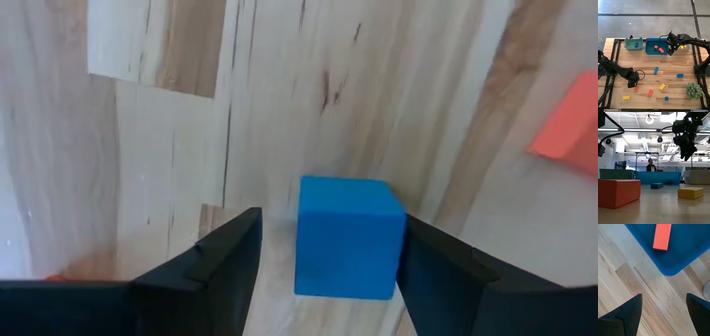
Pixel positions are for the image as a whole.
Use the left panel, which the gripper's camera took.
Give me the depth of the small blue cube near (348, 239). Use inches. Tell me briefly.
It's roughly 3.5 in from the lens.
